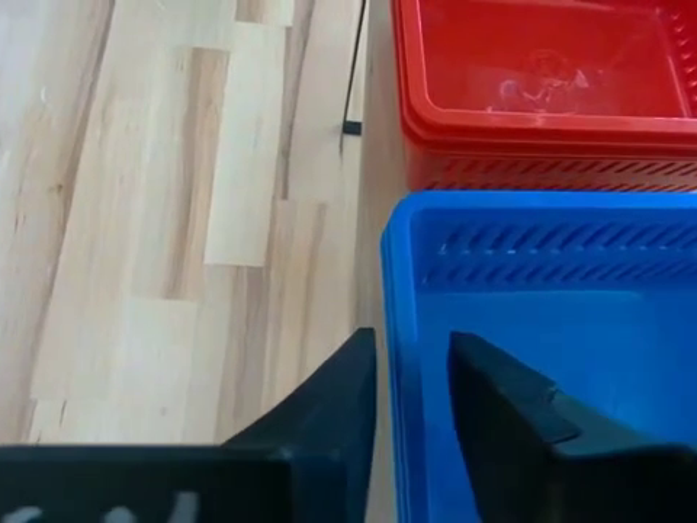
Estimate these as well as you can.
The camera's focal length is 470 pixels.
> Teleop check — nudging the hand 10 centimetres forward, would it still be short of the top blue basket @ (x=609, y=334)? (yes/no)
no
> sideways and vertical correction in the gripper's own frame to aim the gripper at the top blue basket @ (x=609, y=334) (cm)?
7.7 centimetres to the right, 3.0 centimetres down
